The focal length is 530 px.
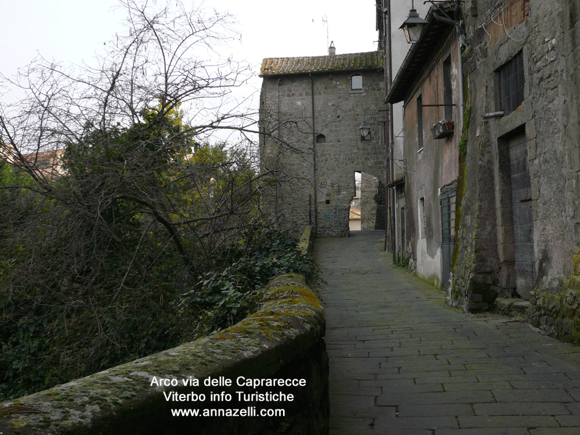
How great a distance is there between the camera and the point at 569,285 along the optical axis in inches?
220

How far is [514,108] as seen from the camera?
739 centimetres

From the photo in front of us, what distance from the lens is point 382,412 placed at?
3.79m

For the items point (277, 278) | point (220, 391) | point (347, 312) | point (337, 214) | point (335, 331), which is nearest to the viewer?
point (220, 391)

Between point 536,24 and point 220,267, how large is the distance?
16.7ft

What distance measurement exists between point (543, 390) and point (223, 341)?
2.96 meters

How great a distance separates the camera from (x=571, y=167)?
5625 mm

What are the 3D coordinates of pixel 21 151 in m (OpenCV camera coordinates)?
(-3.36, -0.82, 6.58)

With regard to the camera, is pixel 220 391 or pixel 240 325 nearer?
pixel 220 391

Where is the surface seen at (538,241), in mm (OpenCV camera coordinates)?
(3068, 297, 6508)

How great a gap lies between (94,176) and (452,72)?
22.6ft

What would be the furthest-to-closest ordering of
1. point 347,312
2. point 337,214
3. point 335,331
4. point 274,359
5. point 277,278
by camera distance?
point 337,214
point 347,312
point 335,331
point 277,278
point 274,359

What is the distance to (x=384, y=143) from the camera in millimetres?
24172

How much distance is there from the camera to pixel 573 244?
5.60 m

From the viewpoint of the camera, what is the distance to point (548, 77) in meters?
6.11

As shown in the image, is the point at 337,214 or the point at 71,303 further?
the point at 337,214

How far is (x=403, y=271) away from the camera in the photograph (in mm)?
14836

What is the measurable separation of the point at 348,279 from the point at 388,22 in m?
9.73

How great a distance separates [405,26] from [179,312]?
270 inches

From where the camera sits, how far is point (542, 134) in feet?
20.9

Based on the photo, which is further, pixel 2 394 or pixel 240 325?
pixel 2 394

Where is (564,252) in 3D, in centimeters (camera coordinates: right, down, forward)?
(303, 38, 583)

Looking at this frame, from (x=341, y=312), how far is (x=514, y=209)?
9.92 feet
